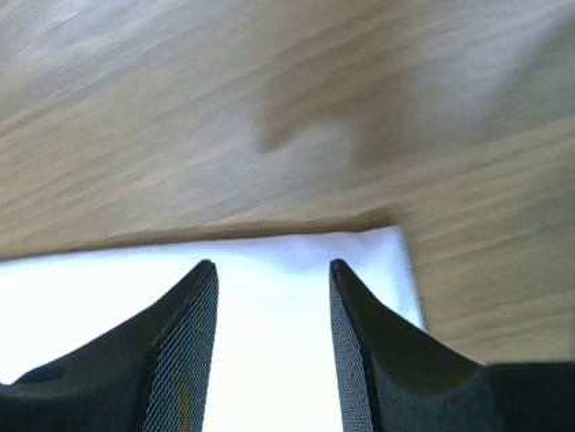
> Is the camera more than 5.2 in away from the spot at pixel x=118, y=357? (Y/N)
N.
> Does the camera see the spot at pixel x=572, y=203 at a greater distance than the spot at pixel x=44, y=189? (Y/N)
N.
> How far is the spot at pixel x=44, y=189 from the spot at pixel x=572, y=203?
7.2 in.
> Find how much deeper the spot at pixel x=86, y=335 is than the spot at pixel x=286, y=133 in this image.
2.8 in.
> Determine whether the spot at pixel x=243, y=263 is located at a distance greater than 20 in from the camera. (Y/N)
N.
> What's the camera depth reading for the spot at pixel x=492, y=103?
6.0 in.
